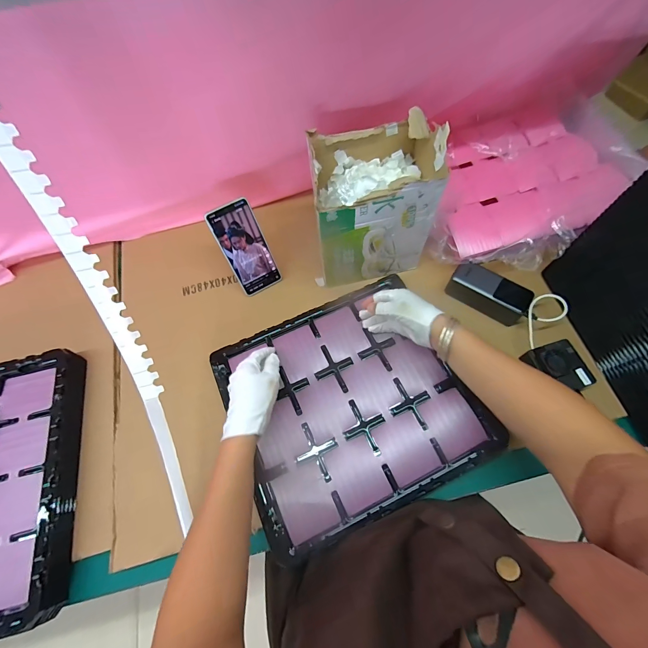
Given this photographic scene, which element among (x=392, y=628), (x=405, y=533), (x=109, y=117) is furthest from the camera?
(x=109, y=117)

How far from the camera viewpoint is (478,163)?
0.65 metres

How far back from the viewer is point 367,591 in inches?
11.81

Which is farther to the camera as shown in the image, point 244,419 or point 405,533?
point 244,419

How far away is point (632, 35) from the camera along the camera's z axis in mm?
595

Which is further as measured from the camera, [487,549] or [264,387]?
[264,387]

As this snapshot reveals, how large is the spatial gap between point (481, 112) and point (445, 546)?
2.424 ft

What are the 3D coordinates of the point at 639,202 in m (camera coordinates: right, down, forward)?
(0.416, -0.161, 0.424)

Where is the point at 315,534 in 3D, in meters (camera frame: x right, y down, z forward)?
(-0.012, 0.288, 0.439)

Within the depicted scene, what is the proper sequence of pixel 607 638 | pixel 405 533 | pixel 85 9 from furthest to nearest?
pixel 85 9
pixel 405 533
pixel 607 638

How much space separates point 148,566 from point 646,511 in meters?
0.60

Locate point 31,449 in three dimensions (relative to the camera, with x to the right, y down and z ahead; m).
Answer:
(-0.443, 0.190, 0.486)

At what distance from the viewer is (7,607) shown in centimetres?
40.2

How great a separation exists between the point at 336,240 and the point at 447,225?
0.735ft

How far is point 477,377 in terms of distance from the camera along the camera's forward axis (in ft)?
1.41

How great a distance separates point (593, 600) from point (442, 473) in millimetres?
245

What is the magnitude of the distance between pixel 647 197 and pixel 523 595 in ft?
1.59

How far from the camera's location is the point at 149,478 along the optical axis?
52.9 cm

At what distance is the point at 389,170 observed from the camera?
1.721ft

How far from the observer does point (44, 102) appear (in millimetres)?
422

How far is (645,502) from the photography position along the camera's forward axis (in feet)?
0.87

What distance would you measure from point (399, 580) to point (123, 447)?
46.4 cm

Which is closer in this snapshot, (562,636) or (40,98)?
(562,636)
